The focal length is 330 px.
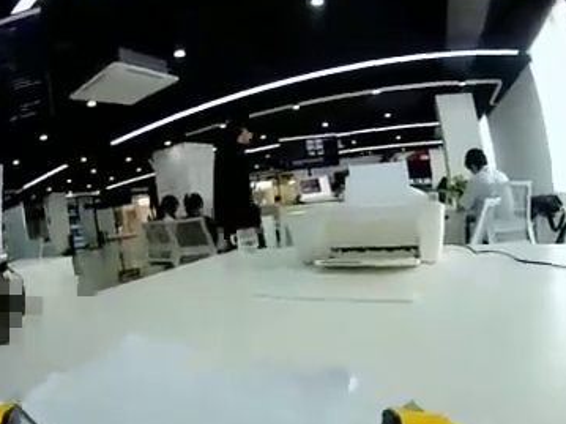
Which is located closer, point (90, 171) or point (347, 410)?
point (347, 410)

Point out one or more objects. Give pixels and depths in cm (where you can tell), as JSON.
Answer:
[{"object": "table", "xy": [514, 338]}, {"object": "standing person", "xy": [235, 188]}, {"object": "white printer", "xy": [376, 219], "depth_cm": 82.8}]

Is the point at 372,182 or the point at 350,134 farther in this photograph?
the point at 350,134

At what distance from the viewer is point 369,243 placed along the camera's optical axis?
2.816 ft

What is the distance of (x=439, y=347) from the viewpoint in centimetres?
33.4

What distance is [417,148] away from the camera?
5720 millimetres

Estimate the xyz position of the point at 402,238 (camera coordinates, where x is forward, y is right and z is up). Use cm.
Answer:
(81.9, 31.3, -5.8)

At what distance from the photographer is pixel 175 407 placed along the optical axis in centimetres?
24.5

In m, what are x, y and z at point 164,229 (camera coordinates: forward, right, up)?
(3.591, -1.335, -0.184)

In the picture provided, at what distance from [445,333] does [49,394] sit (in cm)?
46.8

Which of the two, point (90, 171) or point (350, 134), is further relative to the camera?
point (350, 134)

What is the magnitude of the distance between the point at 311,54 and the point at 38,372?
4.316 m

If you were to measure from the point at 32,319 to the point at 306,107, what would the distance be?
576.3 cm

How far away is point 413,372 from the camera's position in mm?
288

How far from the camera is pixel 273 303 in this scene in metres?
0.576

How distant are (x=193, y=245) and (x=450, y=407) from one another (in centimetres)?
318.4

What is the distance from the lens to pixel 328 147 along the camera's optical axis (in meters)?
3.399

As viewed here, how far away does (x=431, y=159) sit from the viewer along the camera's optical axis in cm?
558.8
